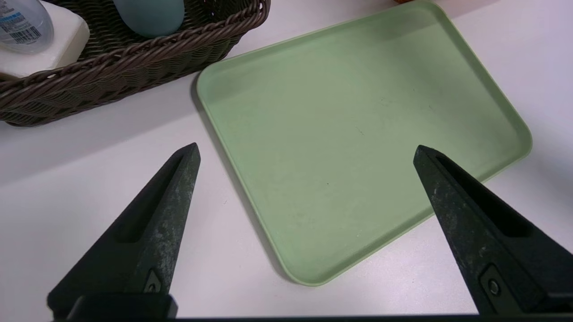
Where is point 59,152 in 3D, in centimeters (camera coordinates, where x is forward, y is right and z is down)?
(28.9, -22.9, -1.1)

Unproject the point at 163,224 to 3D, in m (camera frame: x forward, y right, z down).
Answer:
(0.080, -0.034, 0.017)

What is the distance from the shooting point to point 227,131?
1.057 feet

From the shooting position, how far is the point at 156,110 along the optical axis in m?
0.32

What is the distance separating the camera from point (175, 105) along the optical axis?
1.065 ft

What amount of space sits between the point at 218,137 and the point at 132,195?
4.16 inches

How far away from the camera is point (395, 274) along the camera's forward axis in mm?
307

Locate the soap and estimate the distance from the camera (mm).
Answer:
(58,42), 273 mm

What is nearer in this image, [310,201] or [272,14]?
[310,201]

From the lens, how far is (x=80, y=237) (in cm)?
26.9

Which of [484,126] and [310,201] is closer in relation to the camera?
[310,201]

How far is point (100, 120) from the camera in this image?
30.5 cm

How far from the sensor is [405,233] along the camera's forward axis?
0.32 m

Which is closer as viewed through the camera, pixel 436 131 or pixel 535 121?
pixel 436 131

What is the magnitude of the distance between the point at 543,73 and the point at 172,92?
1.774 feet

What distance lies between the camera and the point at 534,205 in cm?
36.4

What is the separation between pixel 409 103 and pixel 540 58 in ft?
0.87

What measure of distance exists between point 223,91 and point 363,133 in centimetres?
17.5
